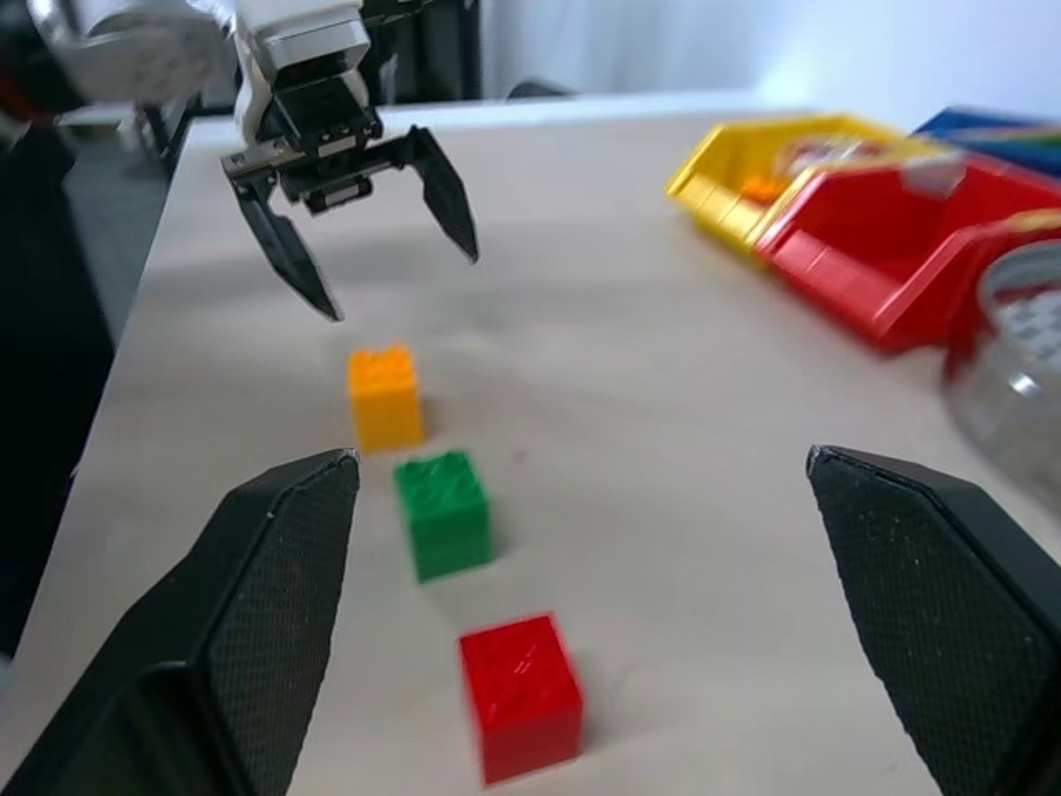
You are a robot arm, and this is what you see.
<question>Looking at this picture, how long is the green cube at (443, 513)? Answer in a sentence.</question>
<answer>I'd say 0.045 m.</answer>
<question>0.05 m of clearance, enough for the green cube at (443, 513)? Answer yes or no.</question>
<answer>yes</answer>
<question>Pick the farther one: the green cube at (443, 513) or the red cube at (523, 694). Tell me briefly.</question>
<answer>Farther: the green cube</answer>
